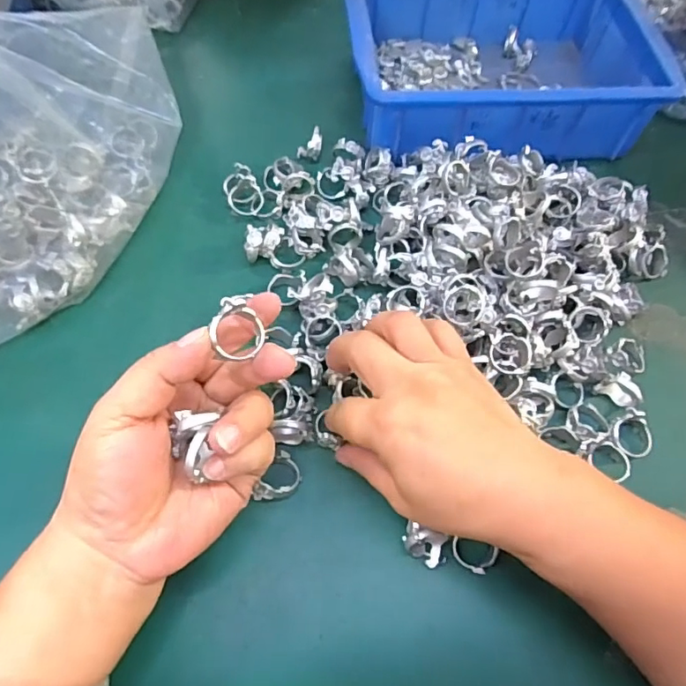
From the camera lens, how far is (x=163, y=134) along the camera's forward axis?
0.409m

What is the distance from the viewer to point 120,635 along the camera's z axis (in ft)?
0.717

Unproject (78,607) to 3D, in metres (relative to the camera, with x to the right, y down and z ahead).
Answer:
(-0.103, 0.103, 0.208)

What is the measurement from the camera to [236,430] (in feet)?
0.734

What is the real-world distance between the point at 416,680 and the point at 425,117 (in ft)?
1.167

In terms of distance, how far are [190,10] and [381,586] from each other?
54.6 centimetres

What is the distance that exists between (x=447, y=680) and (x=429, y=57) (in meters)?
0.476

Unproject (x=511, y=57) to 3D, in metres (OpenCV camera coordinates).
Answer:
(0.159, -0.269, 0.479)

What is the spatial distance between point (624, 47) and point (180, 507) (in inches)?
19.28

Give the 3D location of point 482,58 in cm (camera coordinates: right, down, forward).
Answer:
(13.2, -27.0, 48.3)

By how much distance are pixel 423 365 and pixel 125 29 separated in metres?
0.368

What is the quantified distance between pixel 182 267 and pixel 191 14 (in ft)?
0.983

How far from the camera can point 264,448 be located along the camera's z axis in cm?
23.8

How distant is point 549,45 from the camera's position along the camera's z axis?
1.662 ft

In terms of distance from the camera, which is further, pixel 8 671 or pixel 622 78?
pixel 622 78

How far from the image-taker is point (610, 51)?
44.6cm

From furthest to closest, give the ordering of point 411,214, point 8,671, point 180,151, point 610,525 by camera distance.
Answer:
point 180,151 → point 411,214 → point 610,525 → point 8,671

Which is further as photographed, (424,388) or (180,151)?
(180,151)

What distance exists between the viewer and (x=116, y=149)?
1.291ft

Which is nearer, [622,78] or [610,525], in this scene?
[610,525]

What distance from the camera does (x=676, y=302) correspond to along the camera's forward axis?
0.376 metres

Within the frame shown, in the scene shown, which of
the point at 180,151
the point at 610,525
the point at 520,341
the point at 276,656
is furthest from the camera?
the point at 180,151

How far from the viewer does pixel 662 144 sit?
1.476 feet
